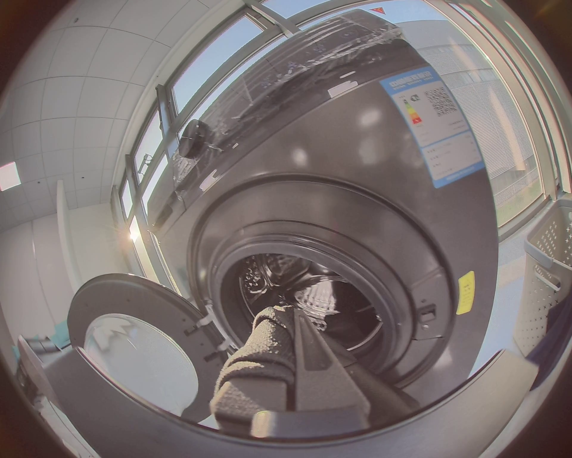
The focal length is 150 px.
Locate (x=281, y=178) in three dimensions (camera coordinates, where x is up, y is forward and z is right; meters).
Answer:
(0.053, 0.159, -0.005)

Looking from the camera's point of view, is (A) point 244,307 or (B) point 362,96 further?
(A) point 244,307

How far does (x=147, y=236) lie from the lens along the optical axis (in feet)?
6.265

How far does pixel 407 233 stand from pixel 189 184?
287 millimetres

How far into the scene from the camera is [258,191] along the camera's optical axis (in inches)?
7.01

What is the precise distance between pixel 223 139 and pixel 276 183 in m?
0.089

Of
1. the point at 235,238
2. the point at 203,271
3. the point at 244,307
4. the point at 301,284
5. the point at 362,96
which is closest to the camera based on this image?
the point at 362,96

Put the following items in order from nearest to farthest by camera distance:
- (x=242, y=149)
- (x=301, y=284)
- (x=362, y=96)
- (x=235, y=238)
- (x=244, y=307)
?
(x=362, y=96) < (x=242, y=149) < (x=235, y=238) < (x=244, y=307) < (x=301, y=284)

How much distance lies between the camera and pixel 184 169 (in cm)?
20.7

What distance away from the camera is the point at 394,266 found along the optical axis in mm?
136

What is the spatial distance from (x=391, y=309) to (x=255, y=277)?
0.480 m

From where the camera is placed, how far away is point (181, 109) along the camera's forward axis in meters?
1.219

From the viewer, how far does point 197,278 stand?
0.290m

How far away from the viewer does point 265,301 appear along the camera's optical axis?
1.619 ft

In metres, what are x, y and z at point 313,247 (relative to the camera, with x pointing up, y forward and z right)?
(-0.020, 0.164, 0.029)

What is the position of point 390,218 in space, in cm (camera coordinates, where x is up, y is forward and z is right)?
(1.0, 12.6, 9.6)

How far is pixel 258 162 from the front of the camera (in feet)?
0.530

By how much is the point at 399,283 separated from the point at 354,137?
15.2 cm

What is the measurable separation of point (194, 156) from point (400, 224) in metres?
0.266

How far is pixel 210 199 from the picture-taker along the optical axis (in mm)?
205

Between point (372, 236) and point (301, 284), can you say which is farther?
point (301, 284)

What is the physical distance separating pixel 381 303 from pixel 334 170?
0.490 ft
